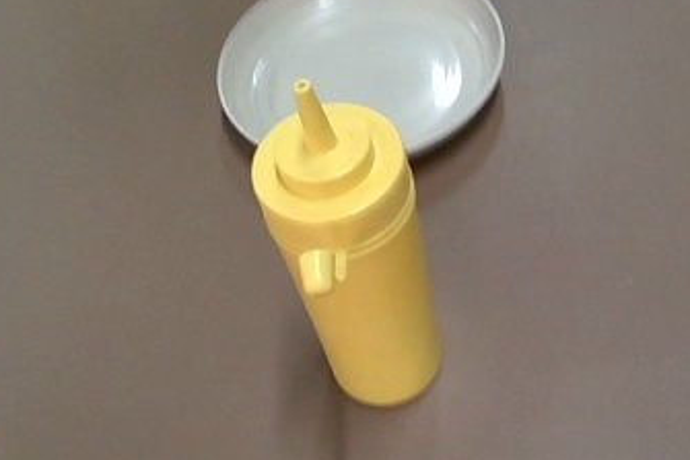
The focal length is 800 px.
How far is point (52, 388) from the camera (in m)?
0.464
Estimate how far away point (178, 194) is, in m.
0.531
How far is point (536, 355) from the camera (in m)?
0.437
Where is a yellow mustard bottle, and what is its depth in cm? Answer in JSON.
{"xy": [330, 172], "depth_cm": 29.4}
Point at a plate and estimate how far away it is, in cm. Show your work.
Position in the image: (394, 36)
Edge pixels: (225, 43), (500, 64)
Apparent size = √((500 − 225)² + (64 − 43)²) = 276 px
Physical size ≈ 19.5 cm
Distance from the camera = focal length × physical size / apparent size = 800 × 19.5 / 276 = 56.5 cm
